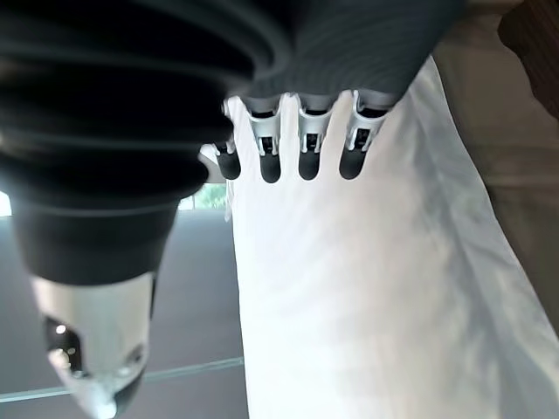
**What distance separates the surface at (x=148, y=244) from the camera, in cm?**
It's about 7.2 cm away.

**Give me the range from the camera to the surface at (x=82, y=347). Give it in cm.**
Somewhere near 7.8 cm.

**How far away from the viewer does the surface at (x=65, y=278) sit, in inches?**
The depth is 2.7 in.

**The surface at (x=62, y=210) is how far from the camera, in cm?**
Somewhere near 5.7 cm.

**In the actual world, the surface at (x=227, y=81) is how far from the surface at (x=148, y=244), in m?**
About 0.045 m, straight-line.

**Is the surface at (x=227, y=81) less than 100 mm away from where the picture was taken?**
yes

